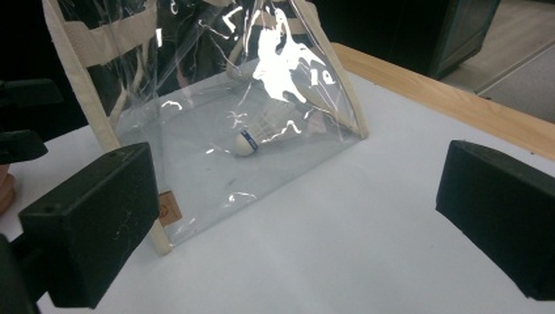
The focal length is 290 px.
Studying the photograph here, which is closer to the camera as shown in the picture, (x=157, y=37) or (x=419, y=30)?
(x=157, y=37)

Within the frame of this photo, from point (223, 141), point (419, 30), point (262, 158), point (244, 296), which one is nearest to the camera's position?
point (244, 296)

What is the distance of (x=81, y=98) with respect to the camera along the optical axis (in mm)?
172

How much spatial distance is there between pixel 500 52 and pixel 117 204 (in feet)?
7.67

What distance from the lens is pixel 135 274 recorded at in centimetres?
23.6

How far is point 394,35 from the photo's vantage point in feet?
4.21

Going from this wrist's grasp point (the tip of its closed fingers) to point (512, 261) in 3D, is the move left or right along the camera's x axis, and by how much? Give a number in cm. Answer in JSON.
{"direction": "right", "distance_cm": 5.0}

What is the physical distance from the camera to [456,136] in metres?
0.32

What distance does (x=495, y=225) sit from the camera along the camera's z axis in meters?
0.07

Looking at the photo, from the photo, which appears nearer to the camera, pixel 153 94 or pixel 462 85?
pixel 153 94

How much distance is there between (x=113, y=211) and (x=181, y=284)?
18.6 centimetres

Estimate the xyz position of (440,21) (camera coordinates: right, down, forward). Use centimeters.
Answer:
(72.0, -59.6, 124.5)

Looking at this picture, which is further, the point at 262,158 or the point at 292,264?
the point at 262,158

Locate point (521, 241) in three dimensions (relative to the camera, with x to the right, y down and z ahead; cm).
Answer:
(5.9, 2.0, 6.8)

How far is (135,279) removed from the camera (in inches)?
9.15

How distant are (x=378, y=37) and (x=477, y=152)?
4.741ft

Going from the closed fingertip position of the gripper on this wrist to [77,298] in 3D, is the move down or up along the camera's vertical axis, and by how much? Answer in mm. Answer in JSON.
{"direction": "down", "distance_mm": 23}

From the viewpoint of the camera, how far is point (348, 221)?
0.834ft

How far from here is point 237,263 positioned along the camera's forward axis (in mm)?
236

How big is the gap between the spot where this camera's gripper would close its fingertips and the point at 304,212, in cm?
16.0

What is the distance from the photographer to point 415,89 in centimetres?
42.6

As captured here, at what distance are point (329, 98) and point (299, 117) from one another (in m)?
0.04

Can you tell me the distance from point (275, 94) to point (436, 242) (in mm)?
266

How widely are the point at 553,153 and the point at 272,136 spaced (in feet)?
1.02

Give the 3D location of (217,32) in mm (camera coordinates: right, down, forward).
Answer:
(-78, -166, 376)

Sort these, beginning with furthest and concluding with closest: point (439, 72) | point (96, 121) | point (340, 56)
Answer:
point (439, 72), point (340, 56), point (96, 121)

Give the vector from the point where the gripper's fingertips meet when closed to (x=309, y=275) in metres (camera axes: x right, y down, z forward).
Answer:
(0.017, 0.087, 0.111)
